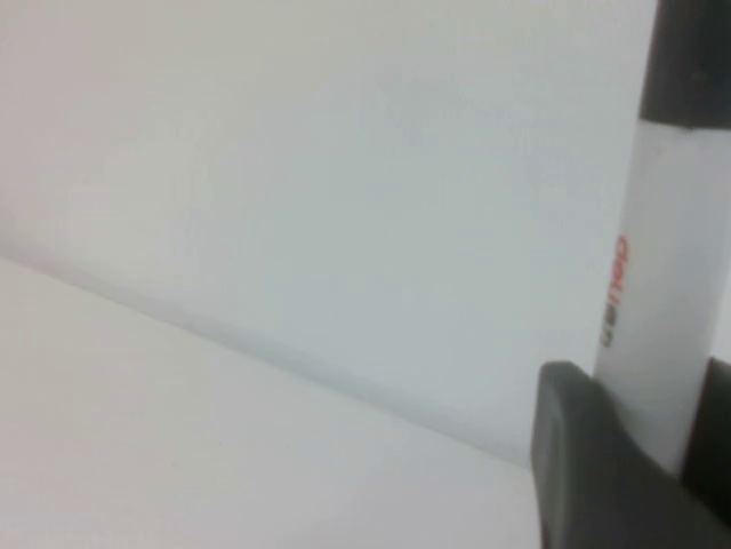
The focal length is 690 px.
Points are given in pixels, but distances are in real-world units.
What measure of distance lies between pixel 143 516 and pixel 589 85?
376 millimetres

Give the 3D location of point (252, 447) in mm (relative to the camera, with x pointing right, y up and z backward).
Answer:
(-77, -124, -517)

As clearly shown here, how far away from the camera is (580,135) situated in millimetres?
422

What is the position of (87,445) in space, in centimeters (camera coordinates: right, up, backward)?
(-19.5, -11.8, -50.4)

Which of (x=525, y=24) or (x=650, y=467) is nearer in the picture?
(x=650, y=467)

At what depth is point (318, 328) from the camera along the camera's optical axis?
0.584m

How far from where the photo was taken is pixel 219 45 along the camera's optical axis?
53.9 centimetres

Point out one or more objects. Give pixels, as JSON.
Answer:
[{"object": "white barrel", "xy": [663, 263]}]

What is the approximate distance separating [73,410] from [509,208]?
0.371m

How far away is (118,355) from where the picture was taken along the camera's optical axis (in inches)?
25.71

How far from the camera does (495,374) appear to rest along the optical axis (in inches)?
20.15

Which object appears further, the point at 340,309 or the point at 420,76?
the point at 340,309

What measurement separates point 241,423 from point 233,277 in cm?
13.5

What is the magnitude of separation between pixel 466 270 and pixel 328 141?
0.141 meters

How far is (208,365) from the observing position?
0.648 metres

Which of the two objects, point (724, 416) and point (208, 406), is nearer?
point (724, 416)

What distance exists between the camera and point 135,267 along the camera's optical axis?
67.6cm

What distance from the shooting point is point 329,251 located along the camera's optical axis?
55.1 centimetres
